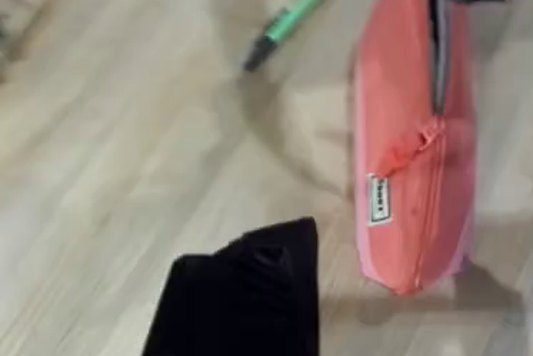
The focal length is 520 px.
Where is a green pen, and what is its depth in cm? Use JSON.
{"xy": [289, 17], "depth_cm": 42.1}
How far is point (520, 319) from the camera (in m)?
0.364
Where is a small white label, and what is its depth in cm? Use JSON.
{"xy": [379, 185], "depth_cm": 34.3}
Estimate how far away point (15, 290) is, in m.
0.375
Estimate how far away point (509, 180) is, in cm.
39.2
